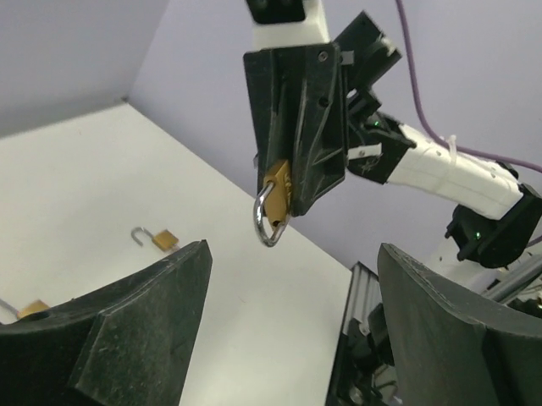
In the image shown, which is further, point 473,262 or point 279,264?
point 279,264

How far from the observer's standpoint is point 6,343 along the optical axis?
0.05 metres

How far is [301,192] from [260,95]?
79 millimetres

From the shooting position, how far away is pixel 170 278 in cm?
11.0

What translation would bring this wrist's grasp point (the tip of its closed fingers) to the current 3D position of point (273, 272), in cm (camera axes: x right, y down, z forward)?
(-0.4, 12.8, 62.2)

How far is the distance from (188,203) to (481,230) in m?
0.55

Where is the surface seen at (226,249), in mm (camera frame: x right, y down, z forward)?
(-87, 94, 748)

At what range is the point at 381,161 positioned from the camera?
378 millimetres

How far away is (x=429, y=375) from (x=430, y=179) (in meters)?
0.37

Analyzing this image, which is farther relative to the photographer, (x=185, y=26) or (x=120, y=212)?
(x=185, y=26)

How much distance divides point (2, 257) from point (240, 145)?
55.0 centimetres

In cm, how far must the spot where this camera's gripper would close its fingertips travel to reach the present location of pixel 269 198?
7.0

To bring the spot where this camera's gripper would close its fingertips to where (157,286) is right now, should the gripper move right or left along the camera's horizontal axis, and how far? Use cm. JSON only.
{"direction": "left", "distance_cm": 4.0}

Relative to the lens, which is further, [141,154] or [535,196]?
[141,154]

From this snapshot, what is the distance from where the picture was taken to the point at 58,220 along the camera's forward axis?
0.59 m

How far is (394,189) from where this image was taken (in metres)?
0.85

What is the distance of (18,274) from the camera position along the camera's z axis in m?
0.50

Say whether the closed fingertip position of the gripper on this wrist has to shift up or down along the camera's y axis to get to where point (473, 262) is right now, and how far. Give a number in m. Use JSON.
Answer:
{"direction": "down", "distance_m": 0.066}

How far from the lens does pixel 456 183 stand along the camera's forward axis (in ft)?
1.38

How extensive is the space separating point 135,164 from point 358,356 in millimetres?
586

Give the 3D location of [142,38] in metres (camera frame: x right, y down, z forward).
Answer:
(-0.288, -0.372, 0.861)

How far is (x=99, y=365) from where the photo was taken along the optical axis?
74mm

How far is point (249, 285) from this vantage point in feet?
2.33

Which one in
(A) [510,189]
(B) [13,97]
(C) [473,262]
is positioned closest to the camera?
(A) [510,189]

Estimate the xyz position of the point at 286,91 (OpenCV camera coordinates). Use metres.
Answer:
(0.012, -0.080, 0.266)

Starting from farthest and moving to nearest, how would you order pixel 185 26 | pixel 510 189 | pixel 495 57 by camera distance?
1. pixel 185 26
2. pixel 495 57
3. pixel 510 189
